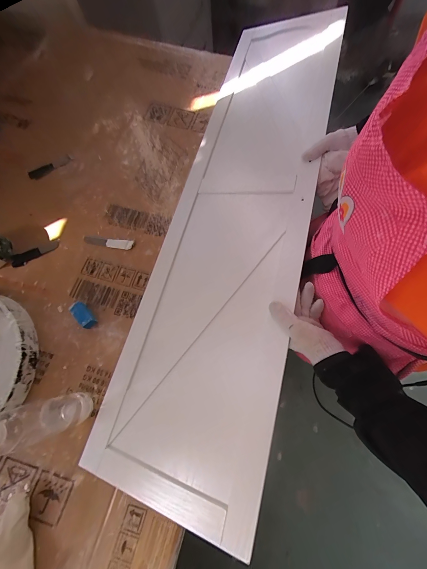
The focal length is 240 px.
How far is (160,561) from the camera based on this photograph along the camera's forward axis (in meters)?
0.390

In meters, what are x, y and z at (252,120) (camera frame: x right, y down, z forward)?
(0.108, -0.446, 0.629)

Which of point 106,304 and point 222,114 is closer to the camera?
point 106,304

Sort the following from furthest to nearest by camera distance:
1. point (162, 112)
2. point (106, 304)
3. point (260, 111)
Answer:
point (162, 112) → point (260, 111) → point (106, 304)

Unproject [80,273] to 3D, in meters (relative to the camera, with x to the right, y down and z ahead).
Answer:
(-0.291, -0.026, 0.557)

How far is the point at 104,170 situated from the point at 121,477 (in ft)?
2.180

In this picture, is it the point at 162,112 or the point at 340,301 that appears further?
the point at 162,112

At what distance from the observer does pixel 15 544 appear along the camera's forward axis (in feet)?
1.277

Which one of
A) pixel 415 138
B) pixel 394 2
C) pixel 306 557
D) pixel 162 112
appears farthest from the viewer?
pixel 394 2

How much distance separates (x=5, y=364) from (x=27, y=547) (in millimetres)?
285

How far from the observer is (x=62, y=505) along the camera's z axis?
425mm

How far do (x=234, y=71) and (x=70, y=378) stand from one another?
2.868 feet

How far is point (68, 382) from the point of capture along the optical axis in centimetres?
48.4

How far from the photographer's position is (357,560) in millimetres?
975

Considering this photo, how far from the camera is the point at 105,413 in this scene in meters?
0.446

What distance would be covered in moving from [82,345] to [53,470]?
0.206 metres

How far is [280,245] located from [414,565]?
145.4 cm

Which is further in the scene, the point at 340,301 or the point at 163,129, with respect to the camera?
the point at 163,129

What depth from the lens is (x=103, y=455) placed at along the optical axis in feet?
1.374

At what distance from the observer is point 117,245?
57.1 cm

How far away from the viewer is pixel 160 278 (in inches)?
20.03

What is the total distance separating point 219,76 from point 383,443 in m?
0.939

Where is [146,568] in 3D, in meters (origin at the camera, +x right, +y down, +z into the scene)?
(-0.098, 0.431, 0.389)
